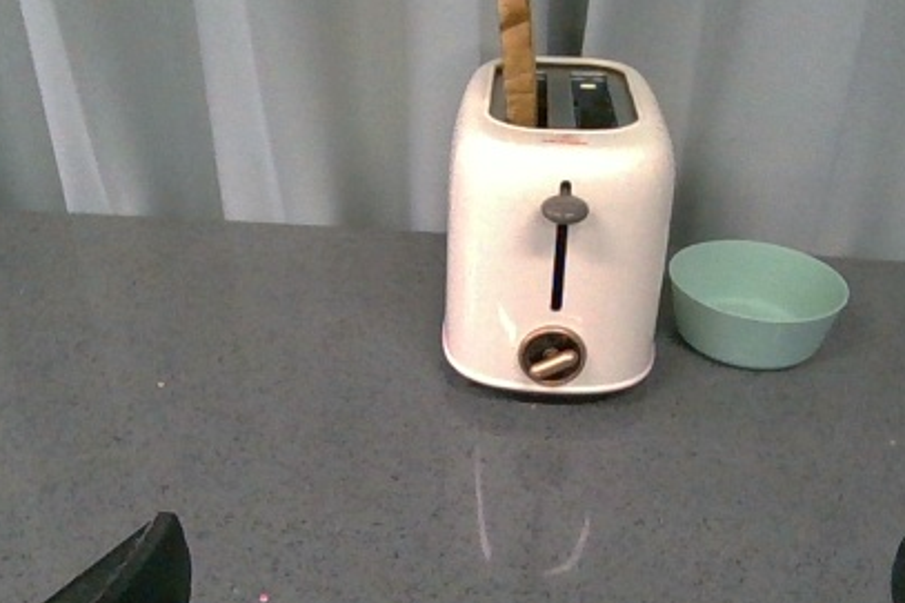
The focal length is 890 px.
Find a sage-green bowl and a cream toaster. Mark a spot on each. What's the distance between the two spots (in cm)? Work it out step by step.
Sage-green bowl: pixel (759, 285), depth: about 66.7 cm
Cream toaster: pixel (557, 223), depth: about 46.9 cm
Gap across the image: about 17.6 cm
Depth gap = 66.7 - 46.9 = 19.8 cm
Distance = sqrt(gap across the image^2 + depth gap^2) = sqrt(17.6^2 + 19.8^2) = 26.5 cm
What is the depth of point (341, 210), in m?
0.790
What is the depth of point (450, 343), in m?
0.557
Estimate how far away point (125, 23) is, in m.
0.724
